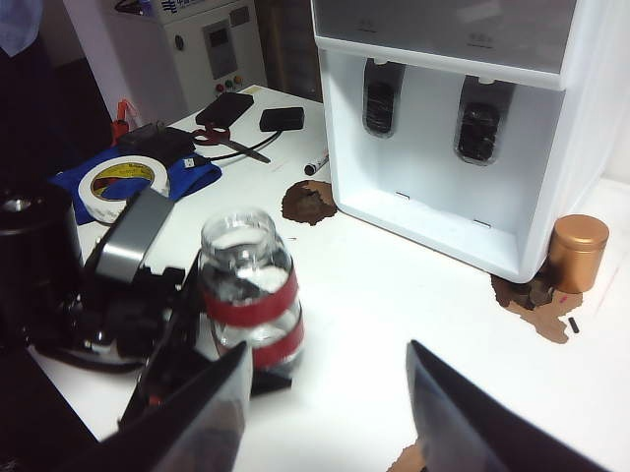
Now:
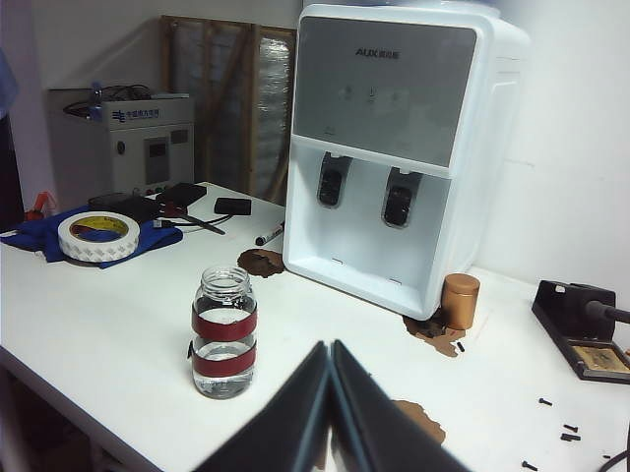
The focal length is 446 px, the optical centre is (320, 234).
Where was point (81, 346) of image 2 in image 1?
hidden
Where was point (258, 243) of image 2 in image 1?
[308, 172]
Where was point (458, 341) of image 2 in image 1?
[570, 315]
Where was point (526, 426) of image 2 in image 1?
out of view
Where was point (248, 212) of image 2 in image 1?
[300, 126]
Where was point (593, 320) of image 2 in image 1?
out of view
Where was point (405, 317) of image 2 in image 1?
[494, 276]
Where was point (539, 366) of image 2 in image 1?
out of view
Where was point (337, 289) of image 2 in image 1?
[403, 237]
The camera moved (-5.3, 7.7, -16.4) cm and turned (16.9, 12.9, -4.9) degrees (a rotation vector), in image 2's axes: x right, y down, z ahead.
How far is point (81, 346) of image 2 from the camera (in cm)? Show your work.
In image 1: hidden, so can't triangulate
Depth by eye ≈ 50.5 cm
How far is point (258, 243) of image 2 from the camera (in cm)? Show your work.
In image 1: (308, 172)
Lens distortion: small
Without the rotation = (308, 172) rotated by (-16.9, -12.9, 4.9) degrees = (204, 300)
Disparity in y = 300 - 243 = 57 px
Pixels from centre = 300 - 234 = 66 px
Depth = (focal length · move down - pixels from centre · move ahead) / disparity = (446 · 7.7 - 66 · (-16.4)) / 57 = (3434.2 - (-1082.4)) / 57 = 4516.6 / 57 = 79.2 cm
